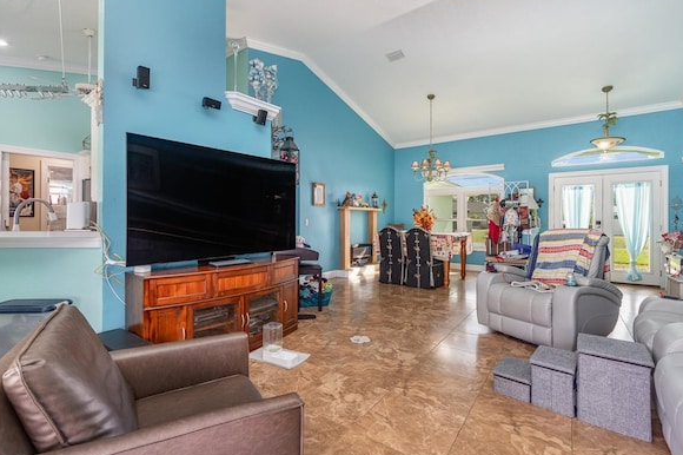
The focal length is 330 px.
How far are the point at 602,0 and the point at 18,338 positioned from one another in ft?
19.9

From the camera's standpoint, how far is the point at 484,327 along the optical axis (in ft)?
11.7

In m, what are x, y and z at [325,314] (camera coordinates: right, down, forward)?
(-0.20, 1.05, 4.05)

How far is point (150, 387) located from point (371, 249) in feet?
20.0

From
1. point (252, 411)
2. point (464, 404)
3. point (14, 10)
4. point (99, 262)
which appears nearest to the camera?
point (252, 411)

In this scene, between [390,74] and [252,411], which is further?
[390,74]

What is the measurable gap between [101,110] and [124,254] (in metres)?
1.10

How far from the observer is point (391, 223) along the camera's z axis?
8.47 metres

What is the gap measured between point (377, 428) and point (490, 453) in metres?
0.57

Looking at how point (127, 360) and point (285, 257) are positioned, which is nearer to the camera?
point (127, 360)

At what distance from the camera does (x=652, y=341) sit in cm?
204

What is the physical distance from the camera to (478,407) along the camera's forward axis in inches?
82.3

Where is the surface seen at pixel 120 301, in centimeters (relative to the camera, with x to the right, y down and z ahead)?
(-172, 57, 257)

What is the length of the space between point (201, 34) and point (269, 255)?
224 cm

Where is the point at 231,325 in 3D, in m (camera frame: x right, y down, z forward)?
(-0.93, 0.83, 2.82)

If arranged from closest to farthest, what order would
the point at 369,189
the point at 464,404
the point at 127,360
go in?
the point at 127,360
the point at 464,404
the point at 369,189

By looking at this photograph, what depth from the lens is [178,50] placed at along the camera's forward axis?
2904mm

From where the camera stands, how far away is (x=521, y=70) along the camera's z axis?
16.7 ft

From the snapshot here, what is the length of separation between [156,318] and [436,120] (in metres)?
6.49

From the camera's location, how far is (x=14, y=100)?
4161 millimetres

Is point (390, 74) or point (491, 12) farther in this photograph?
point (390, 74)

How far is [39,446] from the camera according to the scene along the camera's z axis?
821 mm

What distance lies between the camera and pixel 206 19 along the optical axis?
3.12 m
